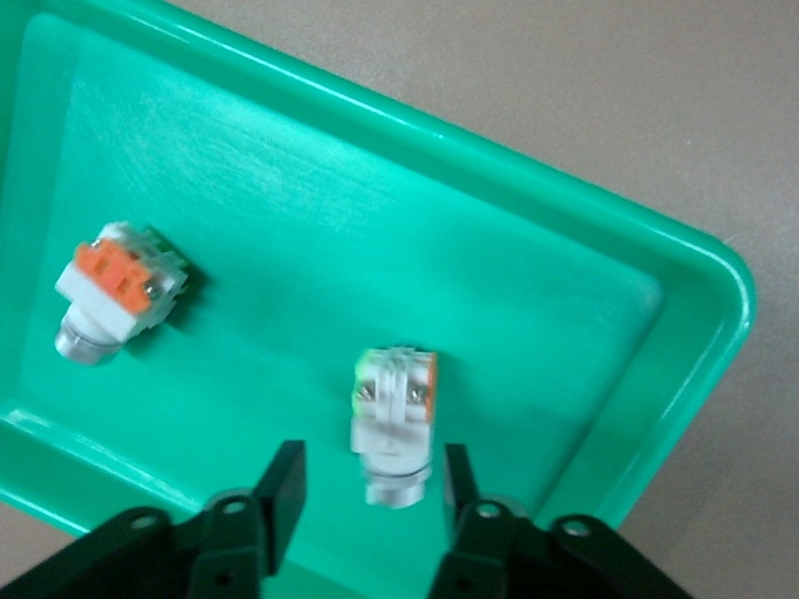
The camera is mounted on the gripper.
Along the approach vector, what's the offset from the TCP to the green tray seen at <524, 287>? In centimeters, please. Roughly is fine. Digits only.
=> 5
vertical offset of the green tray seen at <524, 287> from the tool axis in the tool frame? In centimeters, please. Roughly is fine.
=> up by 7
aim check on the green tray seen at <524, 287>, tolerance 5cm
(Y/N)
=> N
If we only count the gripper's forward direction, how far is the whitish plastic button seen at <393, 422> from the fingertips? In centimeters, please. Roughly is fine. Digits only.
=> 3
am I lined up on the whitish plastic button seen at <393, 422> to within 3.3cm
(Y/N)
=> Y
